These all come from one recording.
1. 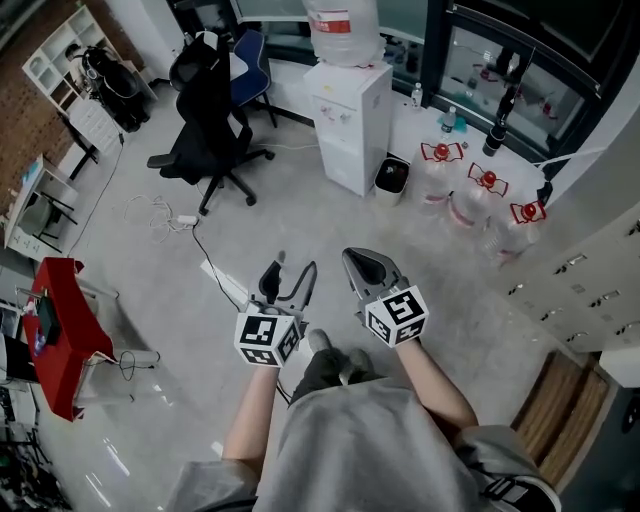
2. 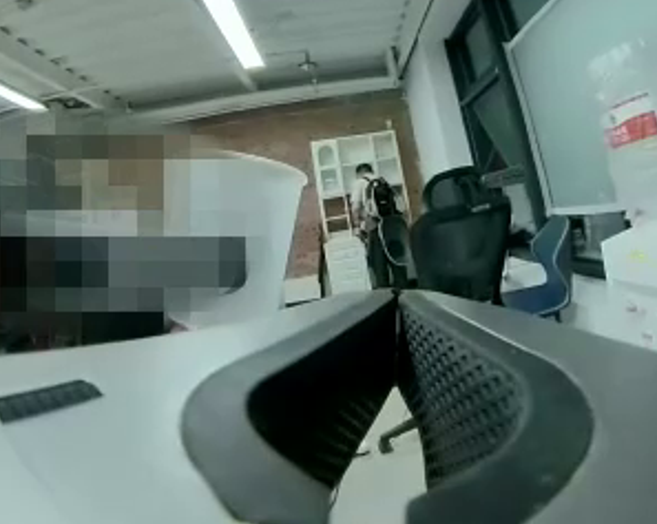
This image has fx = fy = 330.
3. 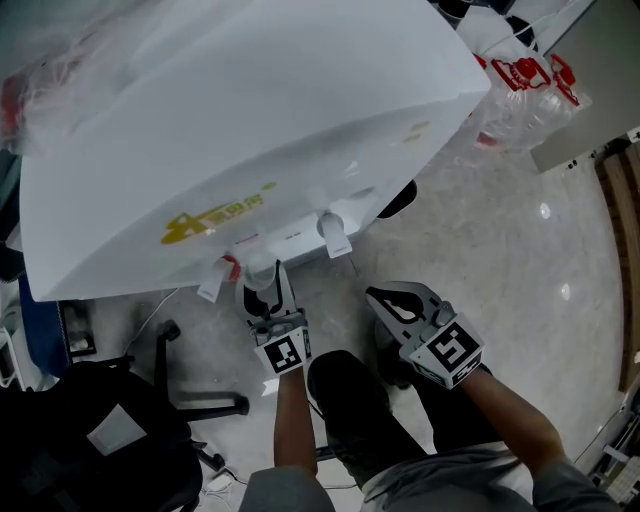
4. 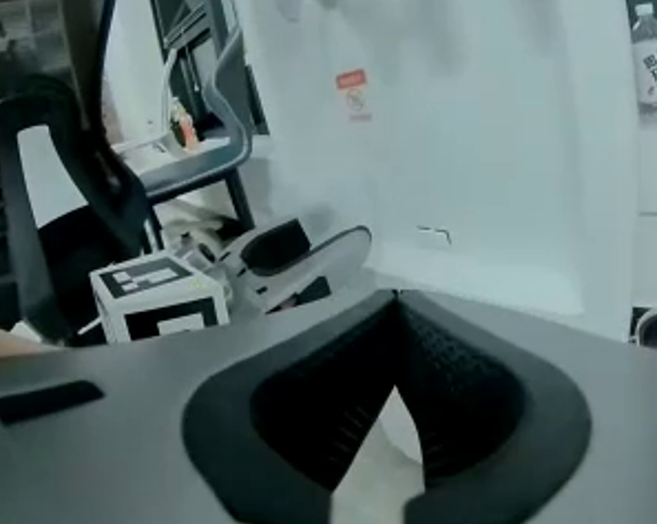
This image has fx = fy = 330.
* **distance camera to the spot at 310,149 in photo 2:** 3.82 meters.
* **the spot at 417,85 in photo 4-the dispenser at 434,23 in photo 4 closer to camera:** The dispenser at 434,23 in photo 4.
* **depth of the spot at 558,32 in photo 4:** 0.11 meters.
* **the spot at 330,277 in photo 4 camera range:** 0.26 meters.
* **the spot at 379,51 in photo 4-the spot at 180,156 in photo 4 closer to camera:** The spot at 379,51 in photo 4.
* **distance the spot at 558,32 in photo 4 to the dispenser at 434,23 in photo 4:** 0.08 meters.
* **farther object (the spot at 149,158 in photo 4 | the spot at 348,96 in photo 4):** The spot at 149,158 in photo 4.
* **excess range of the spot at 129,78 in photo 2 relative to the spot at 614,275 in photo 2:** 2.51 meters.
